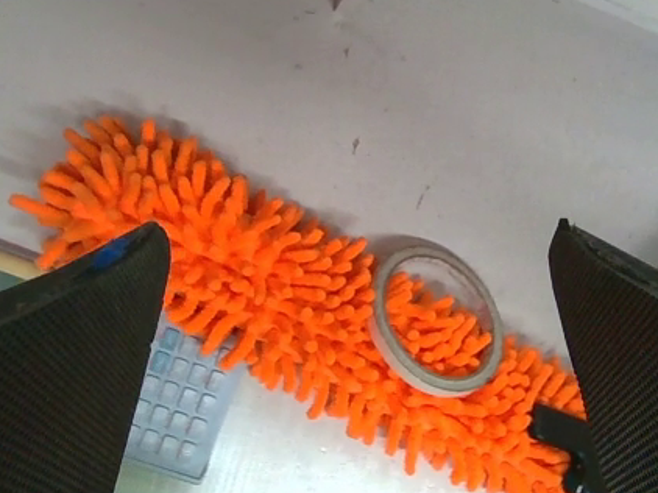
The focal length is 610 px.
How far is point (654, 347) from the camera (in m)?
0.094
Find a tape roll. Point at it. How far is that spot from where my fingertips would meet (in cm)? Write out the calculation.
Where the fingertips would meet: at (357, 236), depth ~ 14.9 cm
Tape roll: at (443, 386), depth ~ 33.4 cm
Forward = object depth - fingertip depth = 33.4 - 14.9 = 18.5 cm
Right of the fingertips ~ 4.5 cm
Down from the fingertips ~ 10.4 cm
Total distance = sqrt(forward**2 + right**2 + down**2) = sqrt(18.5**2 + 4.5**2 + 10.4**2) = 21.7 cm
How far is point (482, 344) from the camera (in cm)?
36.4
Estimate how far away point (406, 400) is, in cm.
34.1
